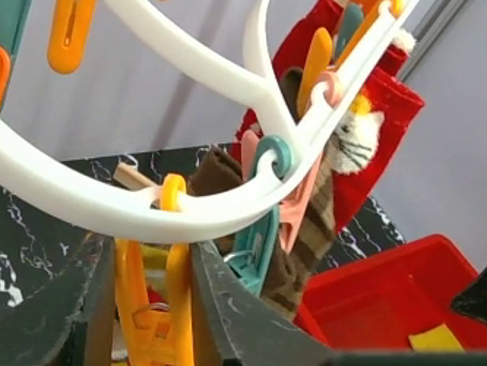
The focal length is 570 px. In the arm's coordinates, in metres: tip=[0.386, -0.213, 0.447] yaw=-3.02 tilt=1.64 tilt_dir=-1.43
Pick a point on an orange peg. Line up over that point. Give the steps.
Orange peg: at (155, 331)
Where the gripper would land: (157, 254)
Error right in the image ≈ 0.008 m
Error up in the image ≈ -0.005 m
Image right, in the arm's axes = (cos(yaw), sin(yaw)) = (cos(-3.02), sin(-3.02)) = (-0.993, -0.121)
Image up, in the arm's axes = (-sin(yaw), cos(yaw)) = (0.121, -0.993)
Move = error right * image right + error up * image up = 0.008 * (-0.993, -0.121) + (-0.005) * (0.121, -0.993) = (-0.009, 0.004) m
New position = tip + move = (0.386, -0.213) + (-0.009, 0.004) = (0.377, -0.209) m
Length of the move = sqrt((-0.009)^2 + 0.004^2) = 0.010 m
Lined up already (within 0.02 m)? 0.010 < 0.02, so yes
